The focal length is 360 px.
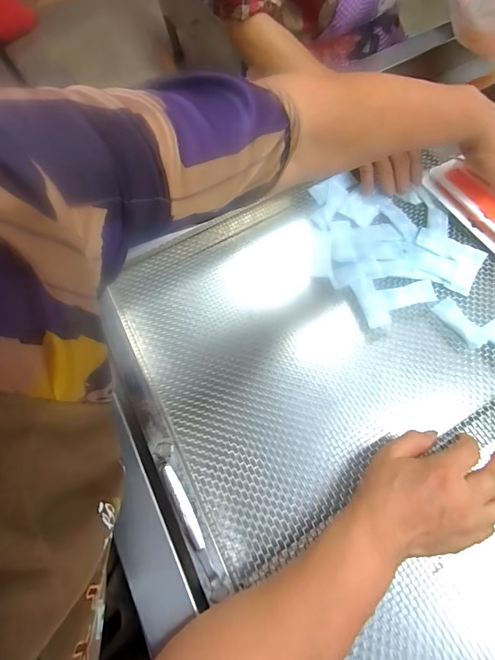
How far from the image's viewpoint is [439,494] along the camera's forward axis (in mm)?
303

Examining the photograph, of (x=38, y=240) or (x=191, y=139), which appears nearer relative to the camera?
(x=38, y=240)

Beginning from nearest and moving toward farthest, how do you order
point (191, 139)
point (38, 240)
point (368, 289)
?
point (38, 240)
point (191, 139)
point (368, 289)

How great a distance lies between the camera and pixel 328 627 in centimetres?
27.7

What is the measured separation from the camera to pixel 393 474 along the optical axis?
1.070ft

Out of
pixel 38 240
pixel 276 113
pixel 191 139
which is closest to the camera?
pixel 38 240

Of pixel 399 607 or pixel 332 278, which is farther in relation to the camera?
pixel 332 278

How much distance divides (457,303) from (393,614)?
326 millimetres

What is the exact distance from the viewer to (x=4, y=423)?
21.0cm

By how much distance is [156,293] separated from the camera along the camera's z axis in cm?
46.2

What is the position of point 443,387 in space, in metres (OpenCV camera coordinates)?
(0.223, 0.063, 0.400)

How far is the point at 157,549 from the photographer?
357mm

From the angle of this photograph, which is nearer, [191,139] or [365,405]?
[191,139]

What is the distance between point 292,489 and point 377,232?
1.088 ft

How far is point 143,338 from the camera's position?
1.437 feet

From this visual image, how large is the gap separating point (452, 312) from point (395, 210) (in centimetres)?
15.7

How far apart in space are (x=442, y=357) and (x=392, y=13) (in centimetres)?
64.4

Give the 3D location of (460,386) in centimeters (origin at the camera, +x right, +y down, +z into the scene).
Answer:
(24.1, 6.2, 39.6)

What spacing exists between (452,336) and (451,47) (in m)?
0.513

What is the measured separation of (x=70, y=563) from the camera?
21.0cm

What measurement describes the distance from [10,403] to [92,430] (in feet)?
0.280

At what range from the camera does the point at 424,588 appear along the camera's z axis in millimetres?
352

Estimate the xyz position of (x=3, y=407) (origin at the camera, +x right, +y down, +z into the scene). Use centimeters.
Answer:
(-13.2, 4.0, 20.8)
